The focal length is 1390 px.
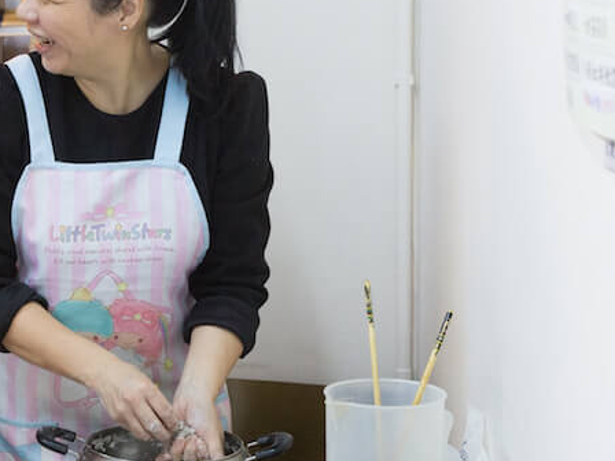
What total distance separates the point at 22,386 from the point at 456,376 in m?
0.68

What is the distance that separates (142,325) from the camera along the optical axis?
2121mm

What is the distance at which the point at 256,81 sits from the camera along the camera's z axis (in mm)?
2152

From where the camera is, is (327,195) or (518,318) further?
(327,195)

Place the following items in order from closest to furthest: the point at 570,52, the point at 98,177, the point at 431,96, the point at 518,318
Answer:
the point at 570,52
the point at 518,318
the point at 98,177
the point at 431,96

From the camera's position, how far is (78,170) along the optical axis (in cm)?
206

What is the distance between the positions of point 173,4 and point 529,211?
2.45 ft

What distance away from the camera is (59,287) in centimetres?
209

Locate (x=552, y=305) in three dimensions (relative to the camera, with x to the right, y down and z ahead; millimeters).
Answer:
(257, 79, 1498)

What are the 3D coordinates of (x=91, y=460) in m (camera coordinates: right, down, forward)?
(-0.27, 0.28, 1.70)

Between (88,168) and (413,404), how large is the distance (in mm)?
625

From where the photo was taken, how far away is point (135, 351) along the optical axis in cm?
213

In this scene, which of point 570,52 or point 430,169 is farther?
point 430,169

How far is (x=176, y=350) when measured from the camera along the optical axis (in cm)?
218

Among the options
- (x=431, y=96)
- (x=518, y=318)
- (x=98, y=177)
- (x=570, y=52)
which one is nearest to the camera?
(x=570, y=52)

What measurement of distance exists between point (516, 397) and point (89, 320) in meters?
0.71

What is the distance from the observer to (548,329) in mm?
1515

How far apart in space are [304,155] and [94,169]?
2.29 feet

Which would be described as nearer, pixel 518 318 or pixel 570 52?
pixel 570 52

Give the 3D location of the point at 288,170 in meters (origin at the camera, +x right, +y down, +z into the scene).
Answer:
(-0.04, -0.12, 2.70)

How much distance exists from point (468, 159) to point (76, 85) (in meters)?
0.60

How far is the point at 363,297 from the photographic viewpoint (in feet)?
8.88

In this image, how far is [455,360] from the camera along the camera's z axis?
2.18 m
